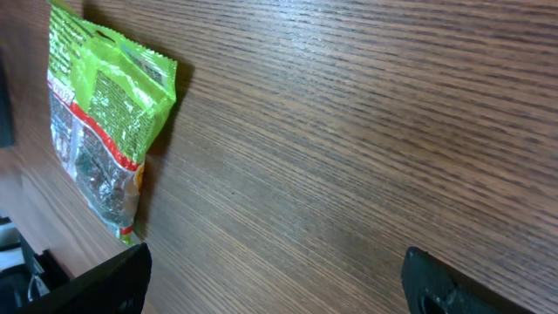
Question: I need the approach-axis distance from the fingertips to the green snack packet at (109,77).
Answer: 12.4 cm

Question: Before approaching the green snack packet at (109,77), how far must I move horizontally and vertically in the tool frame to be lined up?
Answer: 11.5 cm left, then 4.1 cm up

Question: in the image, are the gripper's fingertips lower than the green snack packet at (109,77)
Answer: yes

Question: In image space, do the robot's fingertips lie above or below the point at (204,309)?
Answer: above

